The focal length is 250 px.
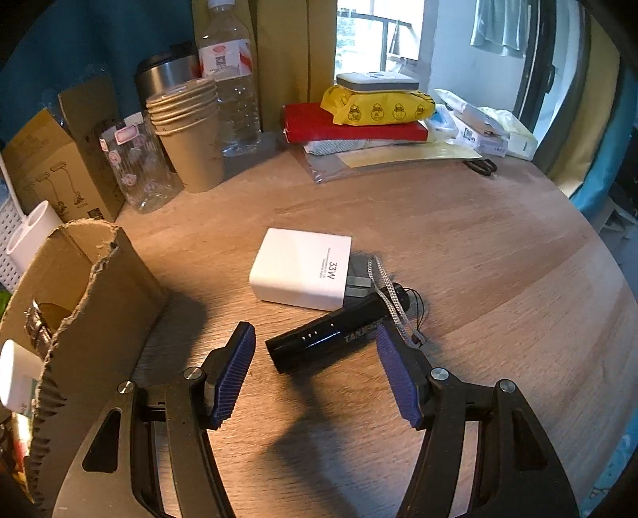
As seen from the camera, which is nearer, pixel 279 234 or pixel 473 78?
pixel 279 234

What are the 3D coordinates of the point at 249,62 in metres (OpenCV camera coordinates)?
(-0.076, -0.229, 0.209)

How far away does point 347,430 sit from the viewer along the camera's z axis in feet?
0.357

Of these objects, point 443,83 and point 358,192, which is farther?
point 443,83

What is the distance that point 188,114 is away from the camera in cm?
17.1

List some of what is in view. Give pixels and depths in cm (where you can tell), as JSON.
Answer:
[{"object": "box", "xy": [99, 279]}, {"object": "back stand paper cups", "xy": [191, 135], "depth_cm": 18.9}, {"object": "black cylindrical torch", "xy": [319, 344], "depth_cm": 12.5}, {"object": "glass", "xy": [135, 163]}, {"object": "water bottle", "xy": [231, 80]}]

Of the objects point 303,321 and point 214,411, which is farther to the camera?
point 303,321

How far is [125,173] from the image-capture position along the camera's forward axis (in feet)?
0.600

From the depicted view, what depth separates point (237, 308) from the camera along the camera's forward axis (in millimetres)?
158

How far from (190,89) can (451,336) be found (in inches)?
11.16

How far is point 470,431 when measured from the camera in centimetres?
9.8

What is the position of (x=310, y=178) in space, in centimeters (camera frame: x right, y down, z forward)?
(-0.5, -8.7, 25.0)

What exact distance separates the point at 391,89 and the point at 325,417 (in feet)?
1.042

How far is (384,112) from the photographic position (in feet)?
0.797

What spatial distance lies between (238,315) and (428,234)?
16.3 centimetres

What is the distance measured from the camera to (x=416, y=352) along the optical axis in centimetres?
8.7

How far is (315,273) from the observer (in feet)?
0.463

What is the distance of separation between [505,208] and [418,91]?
0.180 meters
